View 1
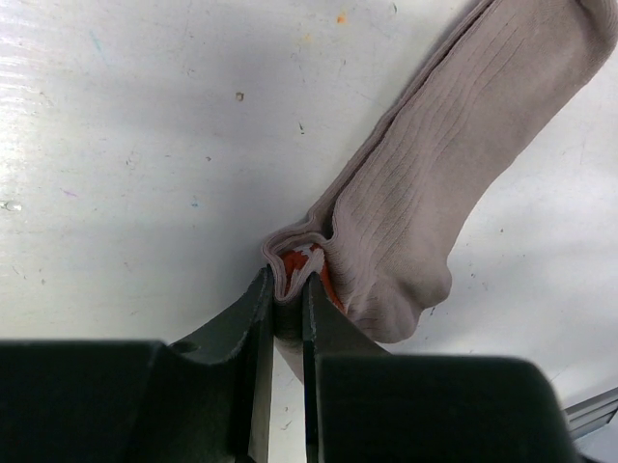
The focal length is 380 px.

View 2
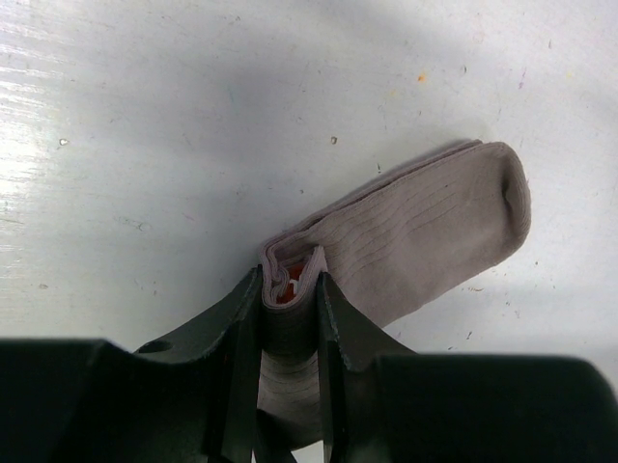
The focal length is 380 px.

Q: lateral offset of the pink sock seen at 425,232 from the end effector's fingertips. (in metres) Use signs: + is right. 0.06
